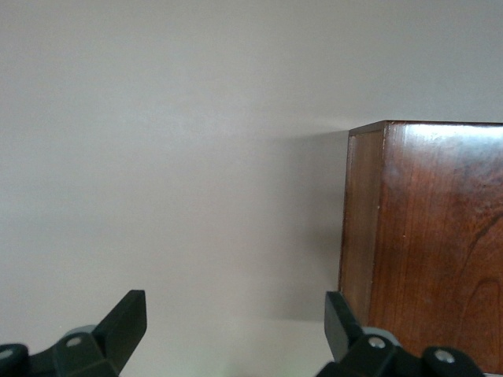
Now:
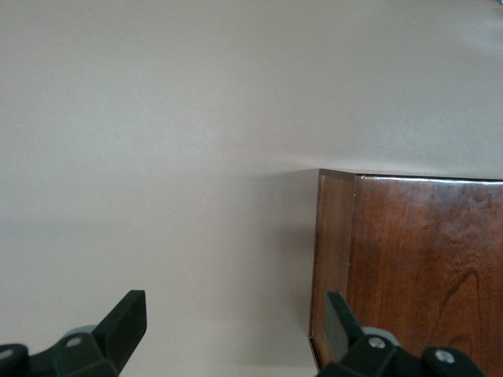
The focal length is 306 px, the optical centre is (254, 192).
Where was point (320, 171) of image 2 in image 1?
[350, 132]
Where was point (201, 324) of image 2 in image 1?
[235, 279]
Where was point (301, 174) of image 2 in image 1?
[331, 135]
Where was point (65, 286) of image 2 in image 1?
[114, 243]
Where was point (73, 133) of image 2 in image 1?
[119, 101]
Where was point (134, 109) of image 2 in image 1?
[173, 77]
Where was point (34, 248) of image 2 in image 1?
[86, 207]
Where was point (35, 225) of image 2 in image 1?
[86, 187]
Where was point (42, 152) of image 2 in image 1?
[92, 120]
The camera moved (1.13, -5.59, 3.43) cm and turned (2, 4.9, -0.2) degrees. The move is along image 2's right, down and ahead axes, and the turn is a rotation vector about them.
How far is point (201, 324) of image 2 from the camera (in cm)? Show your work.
Same point in image 1: (235, 279)
Lens distortion: small
Corrected for the turn = (235, 279) rotated by (-2, -4.9, 0.2) degrees = (208, 291)
Disparity in y = 291 - 324 = -33 px
Pixels from centre = 291 - 192 = 99 px
Depth = (focal length * move down - pixels from centre * move ahead) / disparity = (306 * (-5.59) - 99 * 3.43) / (-33) = (-1710.54 - 339.57) / (-33) = -2050.11 / (-33) = 62.1 cm
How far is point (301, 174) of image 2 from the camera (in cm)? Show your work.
Same point in image 1: (331, 135)
Lens distortion: small
Corrected for the turn = (331, 135) rotated by (-2, -4.9, 0.2) degrees = (304, 147)
Disparity in y = 147 - 174 = -27 px
Pixels from centre = 147 - 192 = -45 px
Depth = (focal length * move down - pixels from centre * move ahead) / disparity = (306 * (-5.59) - (-45) * 3.43) / (-27) = (-1710.54 - (-154.35)) / (-27) = -1556.19 / (-27) = 57.6 cm
